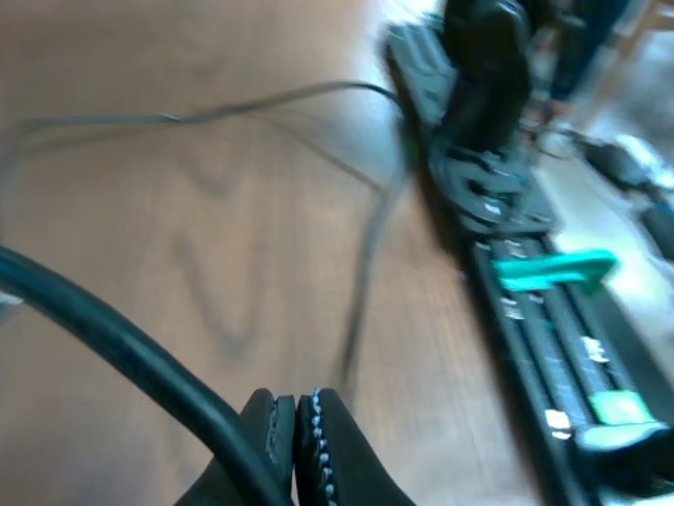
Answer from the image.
Input: the spot at pixel x=462, y=54 further from lens than the spot at pixel x=625, y=222
Yes or no?
Output: No.
Input: What's the distance from my viewpoint to the spot at pixel x=212, y=148?
Output: 0.397 metres.
Input: Find the real distance, not the image one, between the spot at pixel x=212, y=148 and the spot at pixel x=69, y=115.
Output: 0.149 metres.
Input: Tell me the distance between the camera and the spot at pixel x=121, y=470.
Output: 0.235 metres.
Input: Depth estimate for the spot at pixel x=69, y=115, please.
Output: 0.410 metres.
Input: How much depth separates the spot at pixel x=257, y=404 from the spot at pixel x=438, y=314?
Output: 0.230 metres.
